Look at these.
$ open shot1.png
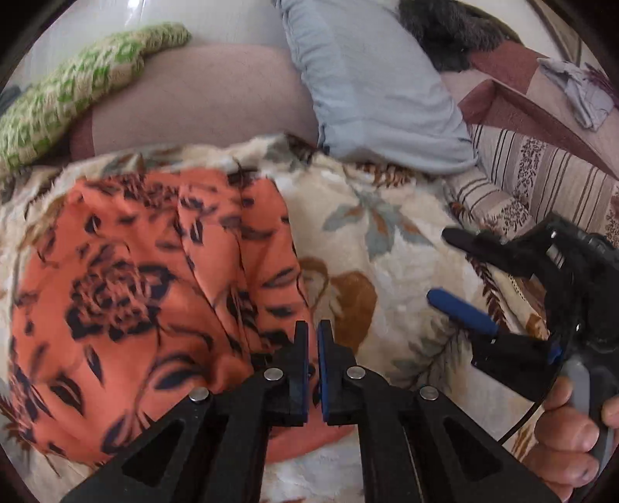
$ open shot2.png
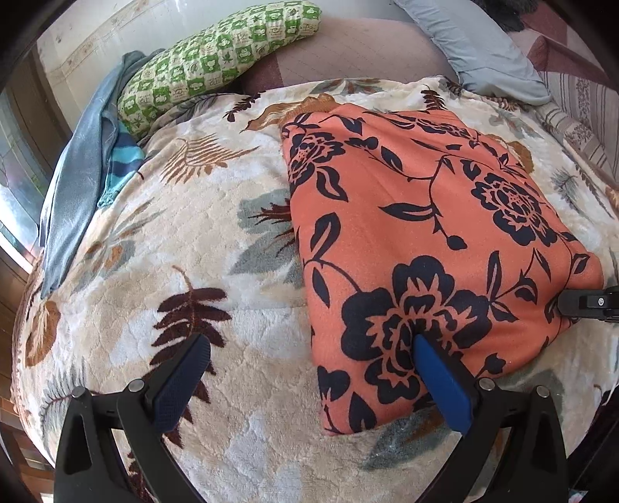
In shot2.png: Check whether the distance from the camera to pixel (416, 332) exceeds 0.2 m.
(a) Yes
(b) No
b
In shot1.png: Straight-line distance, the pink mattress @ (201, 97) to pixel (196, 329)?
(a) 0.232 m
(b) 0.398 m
b
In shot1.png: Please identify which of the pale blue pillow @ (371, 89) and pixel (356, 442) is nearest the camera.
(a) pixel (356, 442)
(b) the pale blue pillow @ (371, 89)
a
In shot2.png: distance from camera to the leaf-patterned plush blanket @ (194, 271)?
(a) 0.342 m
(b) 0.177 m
b
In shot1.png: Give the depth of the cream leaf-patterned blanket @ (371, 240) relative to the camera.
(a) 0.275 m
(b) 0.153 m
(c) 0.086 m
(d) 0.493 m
a
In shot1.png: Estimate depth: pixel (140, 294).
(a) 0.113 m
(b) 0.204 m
a
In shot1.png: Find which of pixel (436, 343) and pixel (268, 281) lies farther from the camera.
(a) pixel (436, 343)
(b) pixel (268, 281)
a
